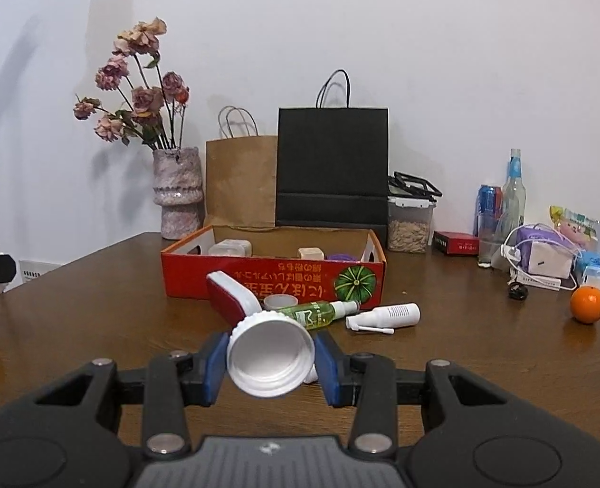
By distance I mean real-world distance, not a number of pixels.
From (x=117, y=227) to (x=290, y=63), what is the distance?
740 millimetres

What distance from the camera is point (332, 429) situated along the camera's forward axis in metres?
0.261

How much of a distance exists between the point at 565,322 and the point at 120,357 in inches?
24.25

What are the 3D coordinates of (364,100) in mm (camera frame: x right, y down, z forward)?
(166, -358, 825)

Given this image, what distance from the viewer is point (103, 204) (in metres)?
1.038

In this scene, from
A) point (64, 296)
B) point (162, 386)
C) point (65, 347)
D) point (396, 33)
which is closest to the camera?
point (162, 386)

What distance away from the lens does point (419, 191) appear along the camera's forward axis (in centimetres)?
76.1

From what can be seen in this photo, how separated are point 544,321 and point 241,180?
72.7cm

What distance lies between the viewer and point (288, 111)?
771 mm

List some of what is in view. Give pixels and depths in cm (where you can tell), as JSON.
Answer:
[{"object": "orange", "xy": [586, 304]}, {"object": "brown paper bag", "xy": [240, 188], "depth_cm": 86.9}, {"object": "white spray bottle", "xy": [389, 317], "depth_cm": 42.1}, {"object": "green spray bottle", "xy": [317, 311], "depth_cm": 42.3}, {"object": "white jar", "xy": [270, 355], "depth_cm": 14.3}, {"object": "red cardboard box", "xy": [270, 279], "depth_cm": 49.1}]

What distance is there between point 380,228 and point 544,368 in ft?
1.656

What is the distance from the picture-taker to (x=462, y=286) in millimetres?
578

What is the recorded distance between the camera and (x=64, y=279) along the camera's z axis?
22.60 inches

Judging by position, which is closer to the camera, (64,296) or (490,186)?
(64,296)

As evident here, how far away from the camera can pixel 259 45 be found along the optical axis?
0.833 m

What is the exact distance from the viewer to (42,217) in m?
1.110

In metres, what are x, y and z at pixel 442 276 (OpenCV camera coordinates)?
(0.269, 0.060, 0.630)

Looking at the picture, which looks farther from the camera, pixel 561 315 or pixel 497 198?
pixel 497 198
